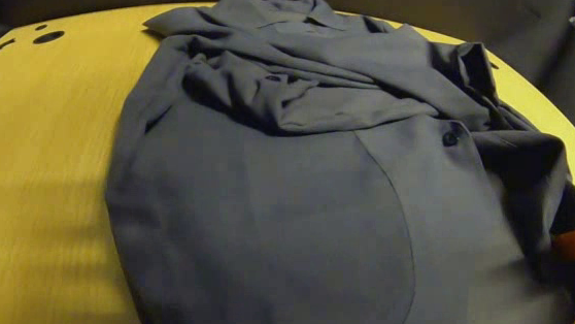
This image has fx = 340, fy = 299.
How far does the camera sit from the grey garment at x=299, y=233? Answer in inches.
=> 7.2 inches, roughly.
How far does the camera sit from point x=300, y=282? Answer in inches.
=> 6.2 inches, roughly.
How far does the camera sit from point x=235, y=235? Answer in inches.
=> 6.8 inches, roughly.
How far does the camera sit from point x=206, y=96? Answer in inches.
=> 10.8 inches, roughly.
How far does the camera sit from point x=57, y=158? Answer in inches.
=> 8.0 inches, roughly.
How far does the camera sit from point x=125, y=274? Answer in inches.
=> 5.7 inches, roughly.
